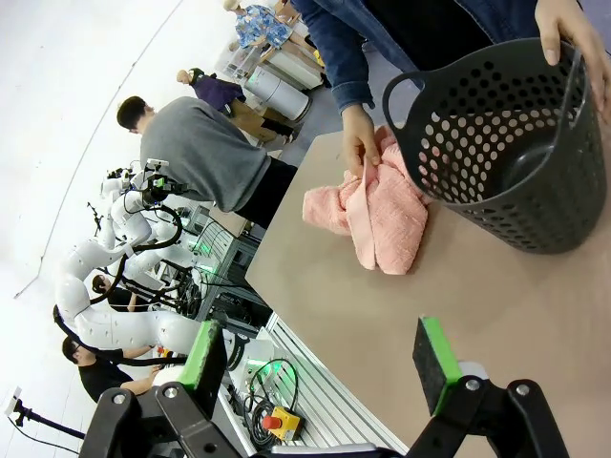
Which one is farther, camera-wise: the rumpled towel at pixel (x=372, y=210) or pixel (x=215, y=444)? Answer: The rumpled towel at pixel (x=372, y=210), it's more distant.
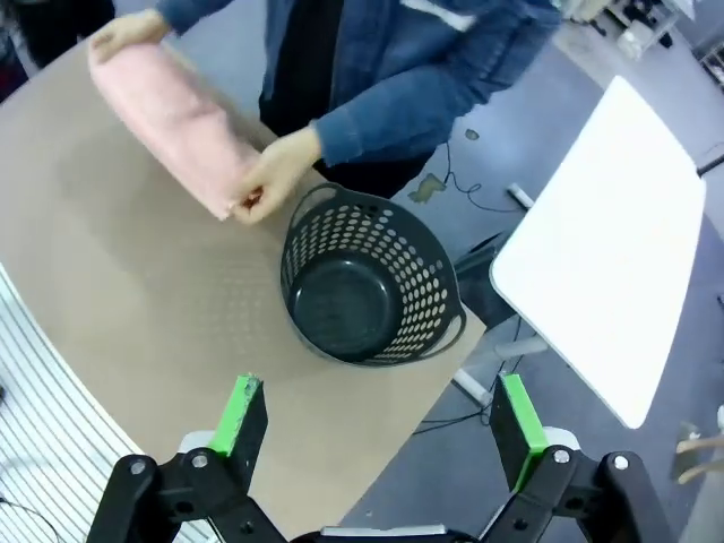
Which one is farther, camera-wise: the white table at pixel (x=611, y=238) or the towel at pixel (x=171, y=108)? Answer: The white table, it's more distant.
